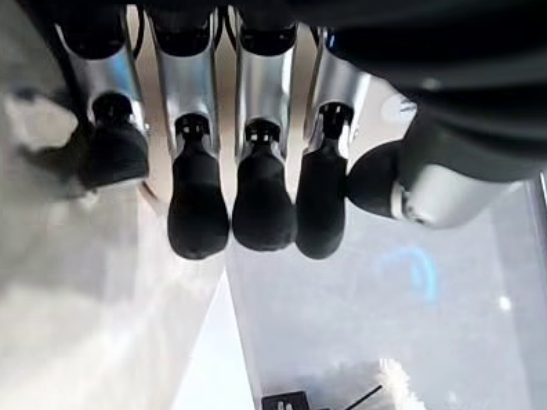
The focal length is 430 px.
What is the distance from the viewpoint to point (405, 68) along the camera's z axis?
0.214 ft

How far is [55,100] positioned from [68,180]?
0.069ft

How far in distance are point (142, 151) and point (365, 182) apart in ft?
0.21

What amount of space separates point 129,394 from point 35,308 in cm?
5.5

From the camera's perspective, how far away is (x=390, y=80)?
0.07 metres

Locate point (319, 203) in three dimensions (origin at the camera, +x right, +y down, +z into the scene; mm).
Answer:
(13, -1, 131)

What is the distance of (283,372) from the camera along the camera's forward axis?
51.2 centimetres

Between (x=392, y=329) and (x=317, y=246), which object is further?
(x=392, y=329)

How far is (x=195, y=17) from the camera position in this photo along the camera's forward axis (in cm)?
11.3

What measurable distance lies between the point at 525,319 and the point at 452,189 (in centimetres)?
53.6

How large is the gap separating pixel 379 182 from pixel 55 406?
98 millimetres

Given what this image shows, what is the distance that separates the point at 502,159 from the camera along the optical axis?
8.0 cm

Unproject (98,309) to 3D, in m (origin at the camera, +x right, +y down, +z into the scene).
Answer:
(-0.050, 0.030, 0.121)

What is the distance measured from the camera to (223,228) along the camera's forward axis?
0.13 meters

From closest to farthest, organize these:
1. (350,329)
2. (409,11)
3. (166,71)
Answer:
(409,11)
(166,71)
(350,329)

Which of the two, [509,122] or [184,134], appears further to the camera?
[184,134]

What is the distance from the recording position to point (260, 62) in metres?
0.12

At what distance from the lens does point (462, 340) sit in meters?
0.54

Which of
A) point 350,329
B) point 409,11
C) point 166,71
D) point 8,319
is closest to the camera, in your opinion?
point 409,11

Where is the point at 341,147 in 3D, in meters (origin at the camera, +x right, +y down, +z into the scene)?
(0.020, -0.018, 0.133)

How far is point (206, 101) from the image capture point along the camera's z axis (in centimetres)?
13.3

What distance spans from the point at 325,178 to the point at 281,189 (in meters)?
0.01

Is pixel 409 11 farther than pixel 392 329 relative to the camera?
No
